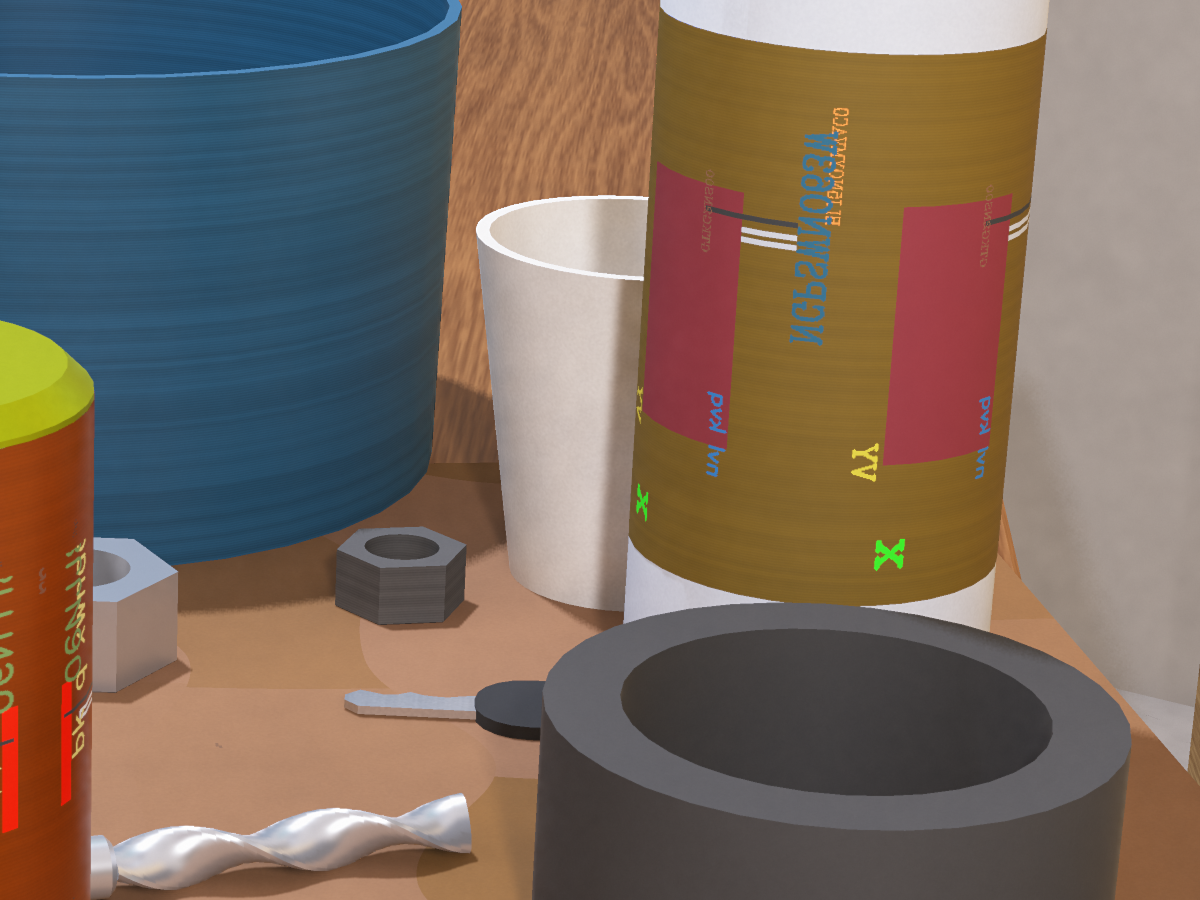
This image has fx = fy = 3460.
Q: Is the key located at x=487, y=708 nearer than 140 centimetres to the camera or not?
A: Yes.
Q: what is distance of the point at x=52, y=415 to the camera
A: Depth: 51.3 centimetres.
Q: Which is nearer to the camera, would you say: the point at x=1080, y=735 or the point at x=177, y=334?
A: Going with the point at x=1080, y=735.
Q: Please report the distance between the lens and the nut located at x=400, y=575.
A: Estimated at 76.4 centimetres.
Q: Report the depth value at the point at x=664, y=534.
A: Approximately 69.2 centimetres.
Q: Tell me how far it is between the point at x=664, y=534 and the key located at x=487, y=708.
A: Roughly 5.7 centimetres in a straight line.
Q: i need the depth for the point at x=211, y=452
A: Estimated at 79.1 centimetres.
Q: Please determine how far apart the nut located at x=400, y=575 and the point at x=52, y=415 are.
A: They're about 25.6 centimetres apart.
